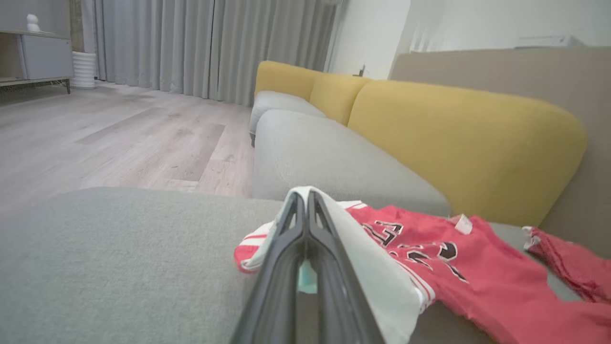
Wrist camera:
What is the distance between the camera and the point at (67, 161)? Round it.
Maybe 104 cm.

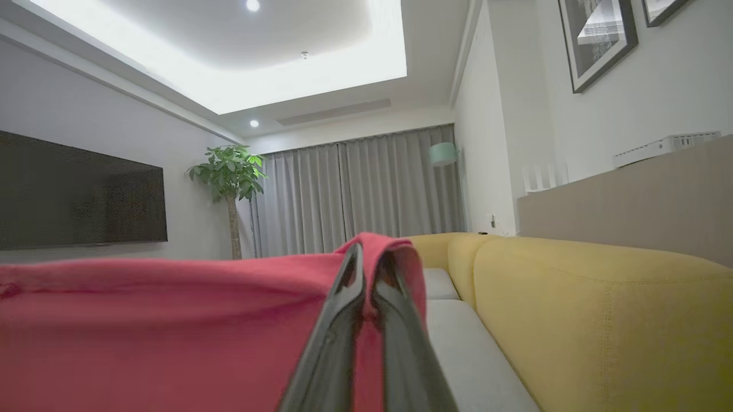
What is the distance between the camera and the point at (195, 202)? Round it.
Maybe 310 cm.

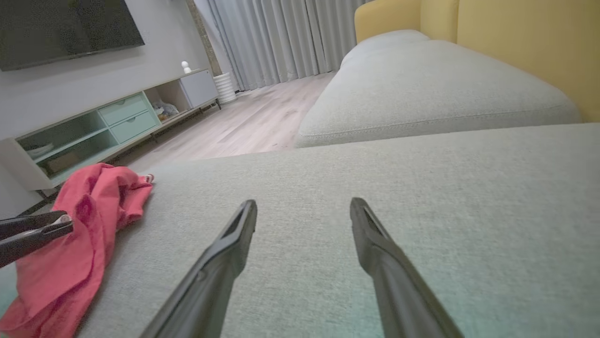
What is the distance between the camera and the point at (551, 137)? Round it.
Maybe 23 cm.

